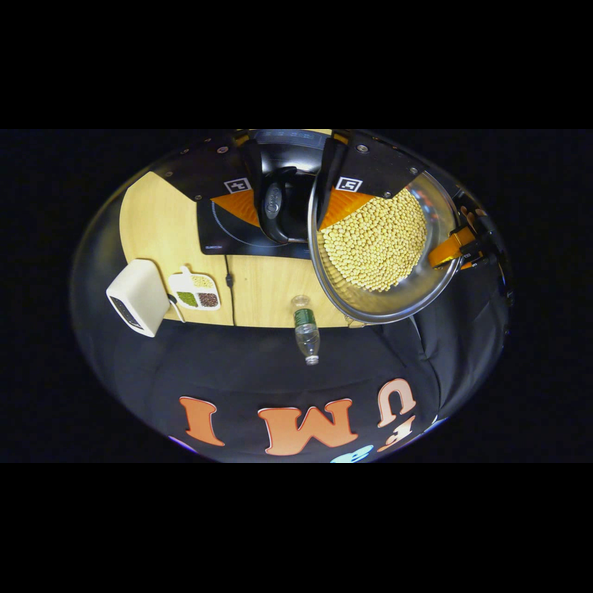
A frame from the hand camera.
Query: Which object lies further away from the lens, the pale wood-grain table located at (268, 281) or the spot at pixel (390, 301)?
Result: the pale wood-grain table located at (268, 281)
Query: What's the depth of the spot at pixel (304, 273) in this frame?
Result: 0.410 metres
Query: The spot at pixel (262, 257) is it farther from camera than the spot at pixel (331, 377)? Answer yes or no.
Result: no
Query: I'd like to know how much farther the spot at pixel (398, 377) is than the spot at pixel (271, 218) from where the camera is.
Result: 0.373 metres
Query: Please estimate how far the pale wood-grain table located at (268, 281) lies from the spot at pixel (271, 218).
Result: 0.319 metres
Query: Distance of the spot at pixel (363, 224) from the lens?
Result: 0.157 metres
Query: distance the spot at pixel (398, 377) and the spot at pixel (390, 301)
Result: 0.632 metres
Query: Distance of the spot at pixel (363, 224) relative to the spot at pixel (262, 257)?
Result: 0.251 metres
